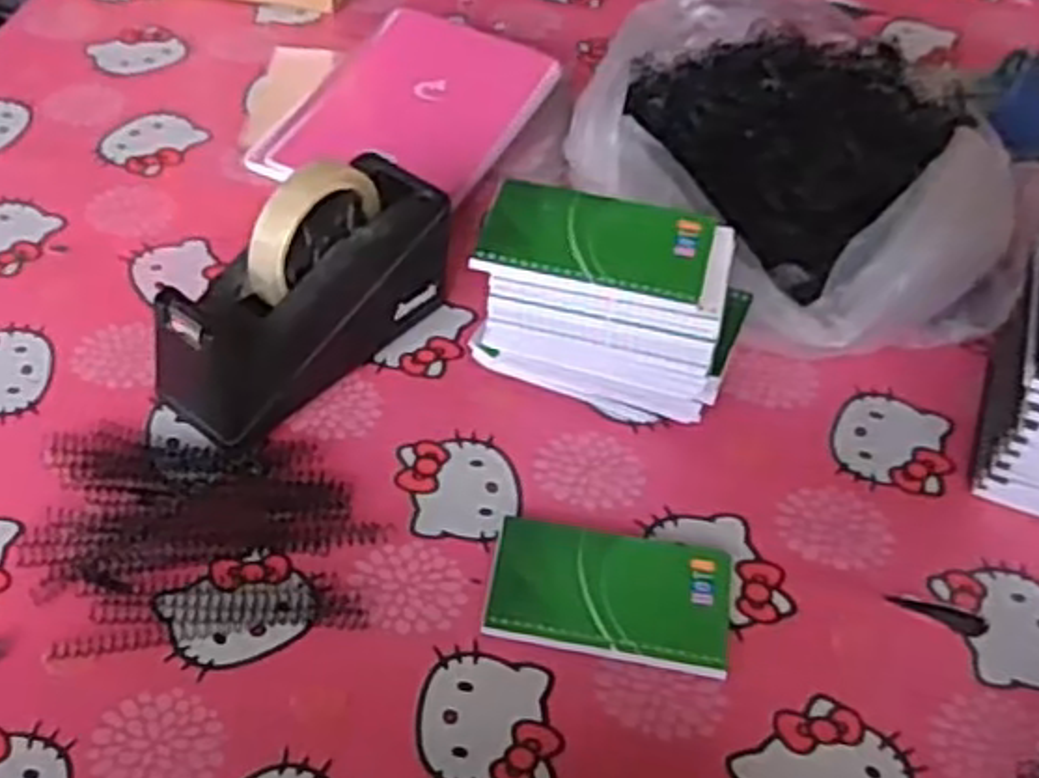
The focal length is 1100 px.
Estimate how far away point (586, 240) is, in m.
0.629
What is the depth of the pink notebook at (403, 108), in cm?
86.3
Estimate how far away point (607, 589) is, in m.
0.600
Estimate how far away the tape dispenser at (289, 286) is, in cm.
68.0
